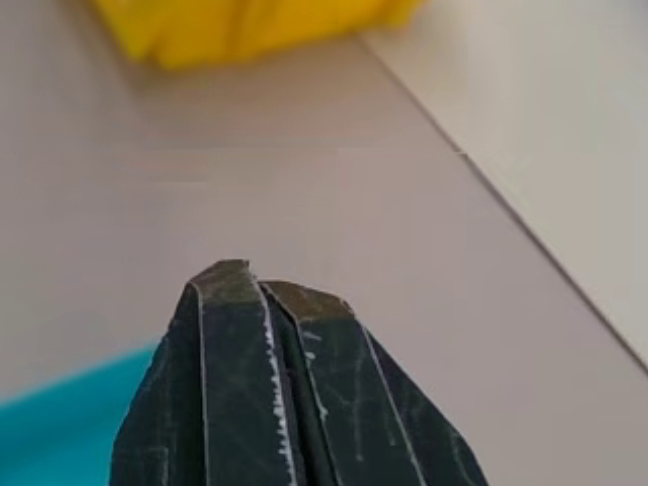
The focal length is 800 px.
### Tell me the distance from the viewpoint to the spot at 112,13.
roughly 29.3 cm

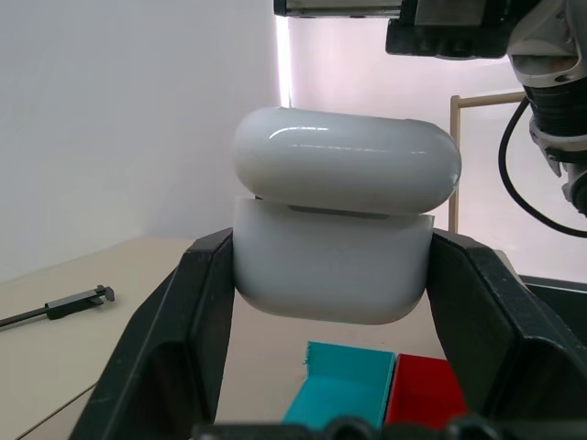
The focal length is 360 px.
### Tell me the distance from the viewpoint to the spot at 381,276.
roughly 8.6 cm

